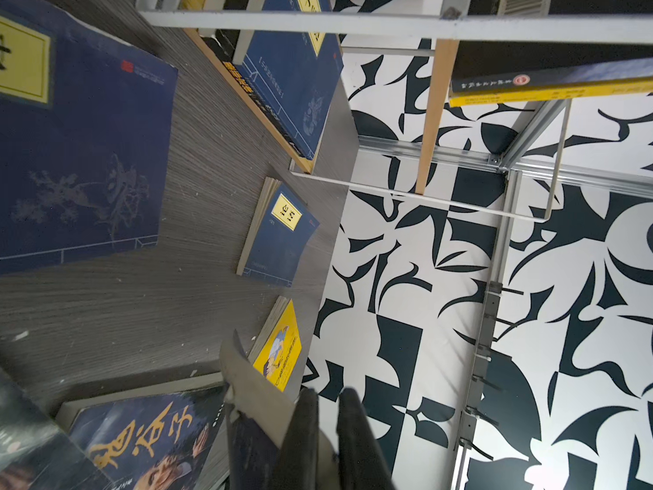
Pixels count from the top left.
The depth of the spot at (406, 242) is 87 cm.
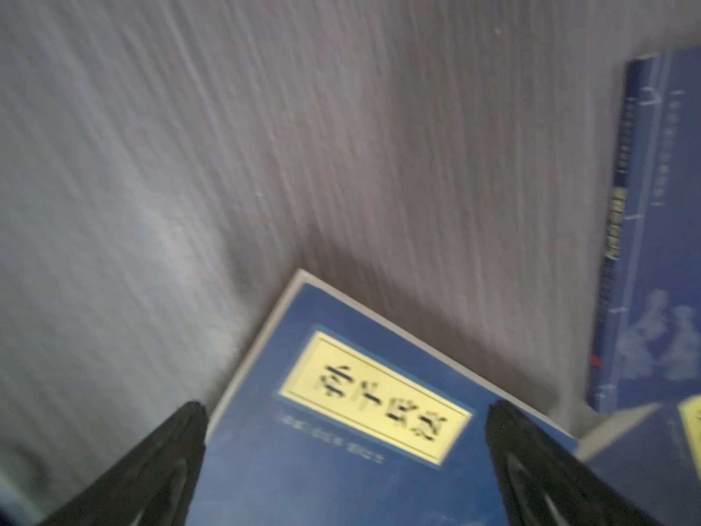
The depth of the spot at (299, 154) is 11 cm.
